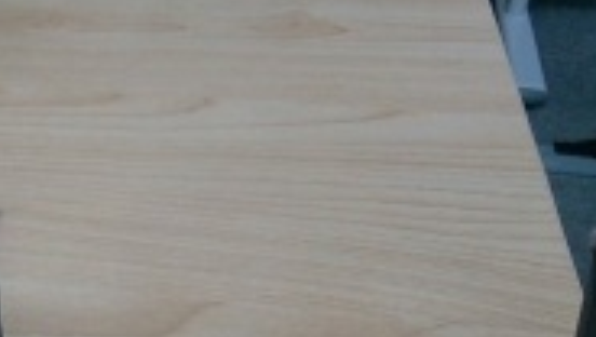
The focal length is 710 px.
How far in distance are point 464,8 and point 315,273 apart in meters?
0.179

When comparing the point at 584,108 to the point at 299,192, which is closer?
the point at 299,192

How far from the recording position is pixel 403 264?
18.7 cm

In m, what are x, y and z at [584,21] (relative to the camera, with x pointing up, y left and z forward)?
(0.356, -0.693, 1.848)

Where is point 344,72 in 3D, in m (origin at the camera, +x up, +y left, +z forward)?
(0.035, -0.017, 0.270)

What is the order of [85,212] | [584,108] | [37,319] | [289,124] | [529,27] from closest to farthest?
[37,319] → [85,212] → [289,124] → [584,108] → [529,27]

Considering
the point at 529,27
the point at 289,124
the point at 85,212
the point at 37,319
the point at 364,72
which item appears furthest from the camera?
the point at 529,27

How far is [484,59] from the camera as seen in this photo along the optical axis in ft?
0.922

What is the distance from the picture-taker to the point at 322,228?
19.7cm

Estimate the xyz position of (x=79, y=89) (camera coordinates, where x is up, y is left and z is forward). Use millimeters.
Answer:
(29, 80, 253)

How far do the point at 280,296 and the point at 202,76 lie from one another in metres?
0.115

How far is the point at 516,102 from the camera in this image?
256mm

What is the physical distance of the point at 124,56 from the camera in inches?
10.78

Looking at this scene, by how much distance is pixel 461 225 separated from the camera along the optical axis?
20.1 centimetres

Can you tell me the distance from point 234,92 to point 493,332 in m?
0.128

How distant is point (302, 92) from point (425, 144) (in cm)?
5.0

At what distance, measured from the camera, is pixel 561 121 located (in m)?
1.471

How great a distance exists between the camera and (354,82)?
26.4 centimetres

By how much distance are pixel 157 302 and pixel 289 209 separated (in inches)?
1.98

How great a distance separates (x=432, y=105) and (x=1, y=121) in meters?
0.148

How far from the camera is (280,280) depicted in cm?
18.0

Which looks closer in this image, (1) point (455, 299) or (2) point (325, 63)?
(1) point (455, 299)

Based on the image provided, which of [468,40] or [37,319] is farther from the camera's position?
[468,40]
